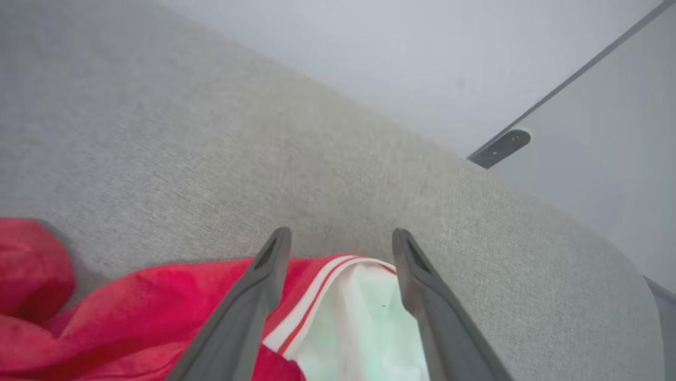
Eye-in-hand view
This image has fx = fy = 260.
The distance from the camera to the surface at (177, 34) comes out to 245 mm.
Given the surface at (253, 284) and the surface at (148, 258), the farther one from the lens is the surface at (148, 258).
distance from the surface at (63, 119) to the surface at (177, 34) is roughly 126 mm
